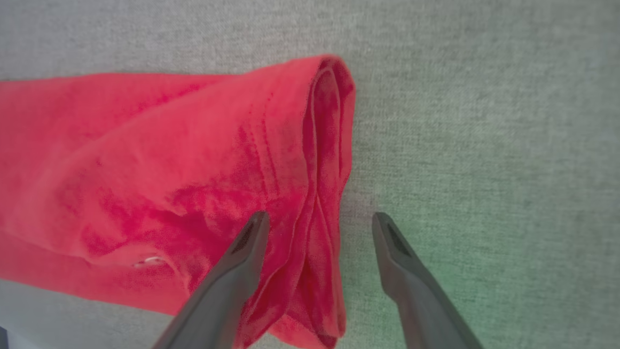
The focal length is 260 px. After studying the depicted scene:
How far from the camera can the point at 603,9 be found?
8.5 centimetres

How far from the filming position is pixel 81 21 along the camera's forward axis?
5.56 inches

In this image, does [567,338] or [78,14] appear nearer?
[567,338]

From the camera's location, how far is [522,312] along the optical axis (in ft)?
0.32

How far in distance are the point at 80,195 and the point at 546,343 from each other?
0.21 m

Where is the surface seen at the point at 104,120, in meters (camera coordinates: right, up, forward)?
(-0.098, 0.026, 0.126)

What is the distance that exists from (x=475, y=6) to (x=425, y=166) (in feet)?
0.21

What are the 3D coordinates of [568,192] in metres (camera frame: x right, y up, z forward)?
(0.092, -0.006, 0.089)

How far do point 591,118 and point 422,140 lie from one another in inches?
2.29

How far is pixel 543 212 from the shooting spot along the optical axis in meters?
0.09

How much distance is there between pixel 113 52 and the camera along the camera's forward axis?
0.14m

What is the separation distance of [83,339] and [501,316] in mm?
249

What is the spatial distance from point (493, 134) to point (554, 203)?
3.2cm

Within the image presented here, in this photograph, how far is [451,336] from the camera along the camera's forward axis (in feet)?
0.20

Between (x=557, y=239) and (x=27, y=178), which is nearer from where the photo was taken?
(x=557, y=239)

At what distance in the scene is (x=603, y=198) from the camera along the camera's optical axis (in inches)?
3.39

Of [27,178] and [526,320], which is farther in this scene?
[27,178]

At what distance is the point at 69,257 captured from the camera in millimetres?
143

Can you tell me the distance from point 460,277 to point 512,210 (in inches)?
1.26

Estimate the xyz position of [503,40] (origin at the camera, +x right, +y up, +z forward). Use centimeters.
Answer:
(7.1, 4.9, 9.3)

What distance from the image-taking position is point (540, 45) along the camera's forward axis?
0.09m
